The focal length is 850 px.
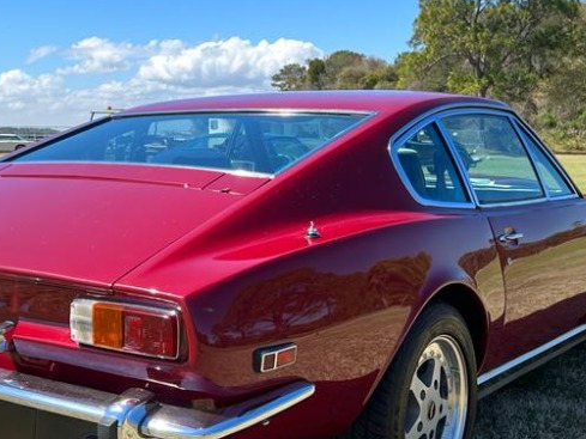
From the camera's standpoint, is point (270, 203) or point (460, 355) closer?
point (270, 203)

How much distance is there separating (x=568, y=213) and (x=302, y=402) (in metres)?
2.08

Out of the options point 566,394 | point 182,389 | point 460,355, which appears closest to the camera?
point 182,389

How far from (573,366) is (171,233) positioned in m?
3.01

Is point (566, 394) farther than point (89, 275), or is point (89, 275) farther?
point (566, 394)

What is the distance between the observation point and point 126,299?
6.70ft

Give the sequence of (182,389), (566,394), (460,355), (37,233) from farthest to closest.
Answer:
1. (566,394)
2. (460,355)
3. (37,233)
4. (182,389)

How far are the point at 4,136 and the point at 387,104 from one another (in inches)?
2082

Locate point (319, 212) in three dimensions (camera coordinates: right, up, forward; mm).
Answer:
(77, 21, 2564)

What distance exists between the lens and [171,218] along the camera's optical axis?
93.8 inches

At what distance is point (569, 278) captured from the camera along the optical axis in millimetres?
3816

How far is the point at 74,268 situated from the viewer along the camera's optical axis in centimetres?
215

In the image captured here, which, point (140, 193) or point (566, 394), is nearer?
point (140, 193)

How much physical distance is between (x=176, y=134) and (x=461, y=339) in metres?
1.29

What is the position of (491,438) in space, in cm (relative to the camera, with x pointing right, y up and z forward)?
(81, -90, 351)

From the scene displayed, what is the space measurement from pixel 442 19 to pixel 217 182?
48.9 meters

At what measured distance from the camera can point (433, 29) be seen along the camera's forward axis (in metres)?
49.4

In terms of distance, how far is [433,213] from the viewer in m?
2.89

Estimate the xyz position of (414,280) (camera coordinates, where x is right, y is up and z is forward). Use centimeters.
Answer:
(37, -19, 263)

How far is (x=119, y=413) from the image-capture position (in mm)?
1955

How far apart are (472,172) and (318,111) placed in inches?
30.0

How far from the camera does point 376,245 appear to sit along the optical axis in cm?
251

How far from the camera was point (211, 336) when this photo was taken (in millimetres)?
1986
